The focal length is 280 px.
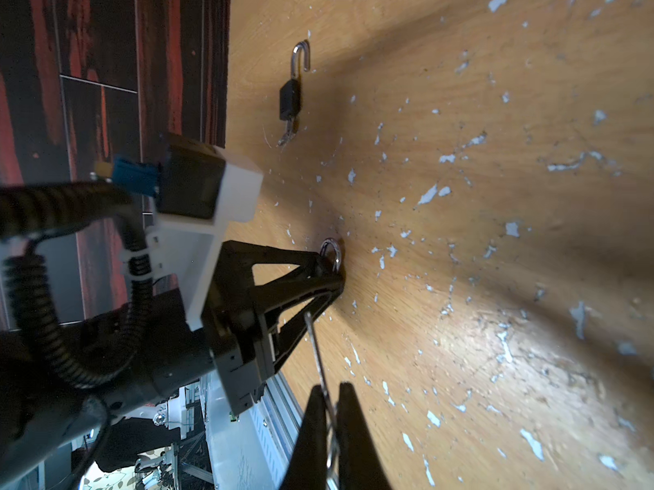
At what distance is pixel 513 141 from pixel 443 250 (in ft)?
0.180

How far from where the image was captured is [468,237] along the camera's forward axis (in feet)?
0.427

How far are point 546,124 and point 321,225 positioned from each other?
0.560 ft

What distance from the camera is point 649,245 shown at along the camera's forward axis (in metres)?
0.081

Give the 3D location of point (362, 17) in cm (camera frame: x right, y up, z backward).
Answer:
(2.5, 15.1, -19.2)

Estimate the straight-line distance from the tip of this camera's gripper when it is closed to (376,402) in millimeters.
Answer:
114

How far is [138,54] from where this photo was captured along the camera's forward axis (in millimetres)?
528

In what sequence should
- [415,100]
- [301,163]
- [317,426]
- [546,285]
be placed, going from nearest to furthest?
[317,426]
[546,285]
[415,100]
[301,163]

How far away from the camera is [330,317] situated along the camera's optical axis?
0.238 metres

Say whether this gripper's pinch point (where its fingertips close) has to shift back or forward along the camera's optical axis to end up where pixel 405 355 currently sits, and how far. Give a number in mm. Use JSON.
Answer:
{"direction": "forward", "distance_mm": 71}

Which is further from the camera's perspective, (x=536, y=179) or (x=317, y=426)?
(x=536, y=179)

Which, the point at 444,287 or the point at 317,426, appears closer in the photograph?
the point at 317,426

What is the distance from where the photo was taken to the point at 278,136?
331 mm

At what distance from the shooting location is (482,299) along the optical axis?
12.5cm

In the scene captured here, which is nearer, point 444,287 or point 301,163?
point 444,287

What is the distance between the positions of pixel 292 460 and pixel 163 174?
111mm

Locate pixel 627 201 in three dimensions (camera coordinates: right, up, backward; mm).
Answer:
(95, 13, -85)

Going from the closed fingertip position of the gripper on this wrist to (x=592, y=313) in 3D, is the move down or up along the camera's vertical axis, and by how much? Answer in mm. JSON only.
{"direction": "up", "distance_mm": 27}

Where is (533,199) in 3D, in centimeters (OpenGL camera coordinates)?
(8.2, 1.7, -10.7)

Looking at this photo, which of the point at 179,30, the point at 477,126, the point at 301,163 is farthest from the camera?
the point at 179,30

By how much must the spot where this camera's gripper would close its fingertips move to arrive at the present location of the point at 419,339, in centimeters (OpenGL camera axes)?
(5.3, -0.2, -6.2)

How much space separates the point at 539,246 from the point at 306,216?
0.652 ft

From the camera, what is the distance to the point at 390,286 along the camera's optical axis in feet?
0.576

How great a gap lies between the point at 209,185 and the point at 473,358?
0.145 metres

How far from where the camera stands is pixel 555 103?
0.327ft

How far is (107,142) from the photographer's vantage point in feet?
1.783

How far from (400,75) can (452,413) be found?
179 millimetres
